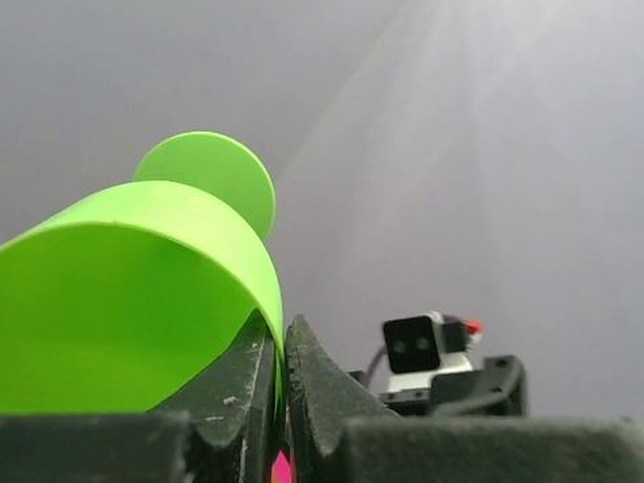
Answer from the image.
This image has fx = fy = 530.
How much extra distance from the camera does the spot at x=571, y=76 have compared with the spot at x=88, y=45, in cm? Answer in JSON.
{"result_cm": 12.6}
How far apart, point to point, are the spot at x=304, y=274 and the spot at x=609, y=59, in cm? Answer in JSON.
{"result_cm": 58.7}
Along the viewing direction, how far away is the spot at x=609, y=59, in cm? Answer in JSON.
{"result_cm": 75.8}
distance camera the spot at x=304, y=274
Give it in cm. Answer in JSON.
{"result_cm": 100.6}
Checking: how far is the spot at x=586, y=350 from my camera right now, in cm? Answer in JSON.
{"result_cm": 74.2}
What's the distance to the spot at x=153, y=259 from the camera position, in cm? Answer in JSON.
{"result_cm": 16.6}
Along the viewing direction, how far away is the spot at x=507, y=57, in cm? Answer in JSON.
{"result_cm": 83.5}
